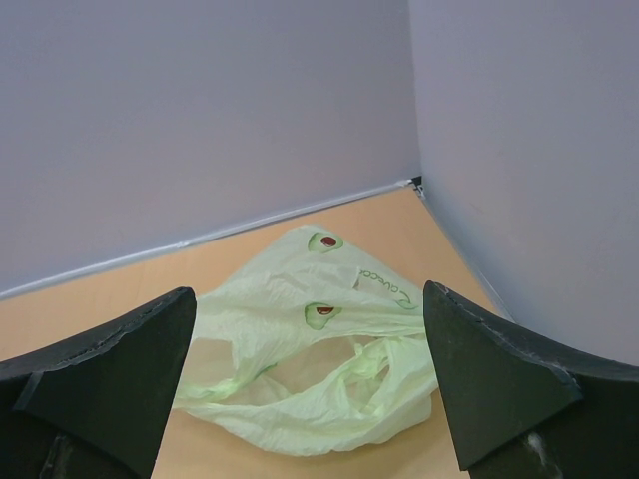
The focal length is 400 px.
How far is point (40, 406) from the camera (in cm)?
6.8
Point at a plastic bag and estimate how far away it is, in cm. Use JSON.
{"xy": [310, 361], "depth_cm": 55.0}
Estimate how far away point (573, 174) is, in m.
0.368
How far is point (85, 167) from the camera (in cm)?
74.4
